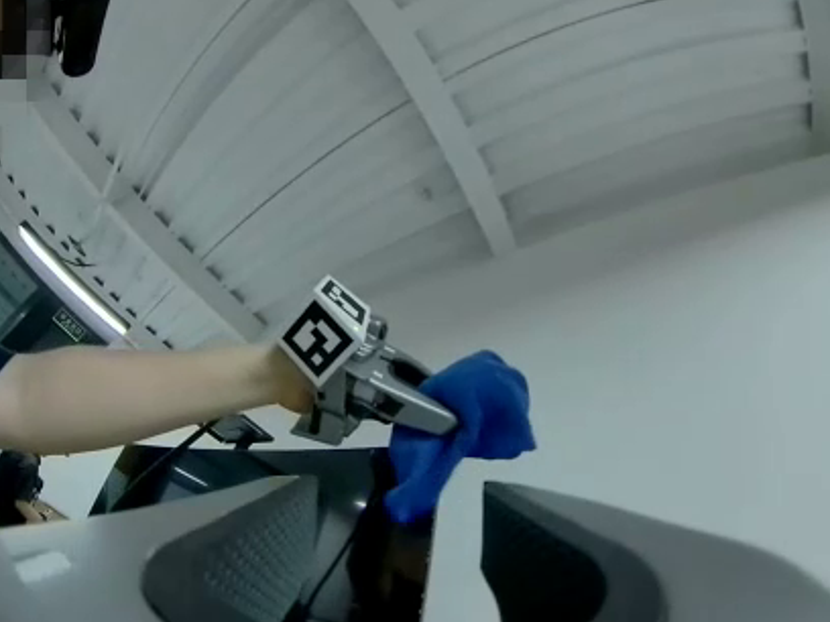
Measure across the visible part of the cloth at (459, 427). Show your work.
Actual span ≈ 15.6 cm
Endpoints: (394, 470), (526, 383)
Span in the image = √((526 − 394)² + (470 − 383)²) = 158 px
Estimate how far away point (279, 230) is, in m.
1.575
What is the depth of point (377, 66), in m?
0.945
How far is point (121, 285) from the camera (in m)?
2.214
